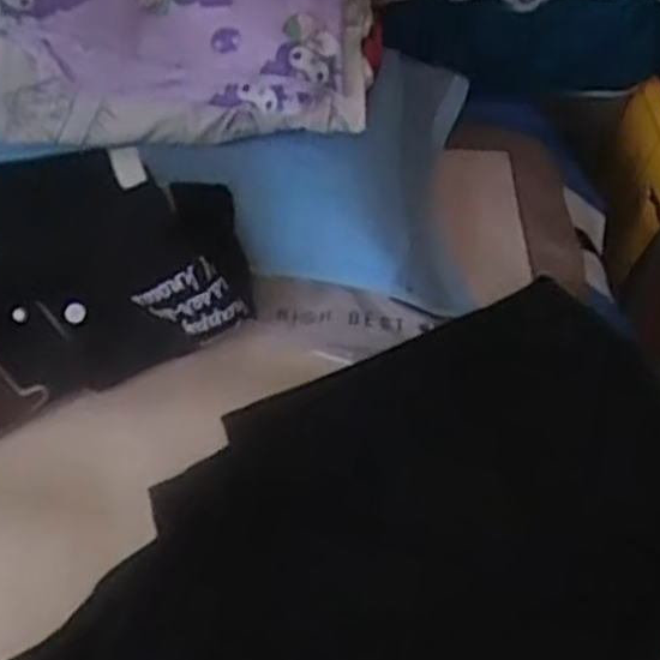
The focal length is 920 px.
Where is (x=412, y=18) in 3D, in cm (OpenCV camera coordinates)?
(7.6, -28.7, 84.1)

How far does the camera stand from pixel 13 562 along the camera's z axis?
65.7cm

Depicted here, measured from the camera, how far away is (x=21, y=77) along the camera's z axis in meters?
0.731

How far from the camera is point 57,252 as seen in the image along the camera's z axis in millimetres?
714

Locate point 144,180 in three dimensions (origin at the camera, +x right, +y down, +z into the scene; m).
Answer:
(-0.135, -0.109, 0.674)

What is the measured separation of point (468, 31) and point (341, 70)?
217mm

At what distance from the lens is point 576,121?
990 millimetres

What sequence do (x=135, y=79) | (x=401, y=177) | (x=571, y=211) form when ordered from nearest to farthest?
(x=135, y=79) < (x=401, y=177) < (x=571, y=211)

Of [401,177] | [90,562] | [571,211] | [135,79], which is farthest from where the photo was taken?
[571,211]

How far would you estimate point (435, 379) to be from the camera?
2.482 feet

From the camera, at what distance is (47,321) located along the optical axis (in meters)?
0.742

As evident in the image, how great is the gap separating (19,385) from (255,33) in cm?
32.8

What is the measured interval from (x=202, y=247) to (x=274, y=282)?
0.072 m

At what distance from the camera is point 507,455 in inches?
30.27

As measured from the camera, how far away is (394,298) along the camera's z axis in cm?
78.3

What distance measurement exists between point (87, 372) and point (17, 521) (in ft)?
0.458

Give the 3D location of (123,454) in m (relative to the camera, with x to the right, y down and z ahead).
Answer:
(-0.154, 0.093, 0.695)

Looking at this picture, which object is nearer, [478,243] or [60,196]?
[60,196]

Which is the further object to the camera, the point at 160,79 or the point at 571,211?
the point at 571,211

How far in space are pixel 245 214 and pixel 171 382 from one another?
5.78 inches

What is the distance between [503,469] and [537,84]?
1.553 ft

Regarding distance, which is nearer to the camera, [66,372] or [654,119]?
[66,372]

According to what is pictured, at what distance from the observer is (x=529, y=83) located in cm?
101.2
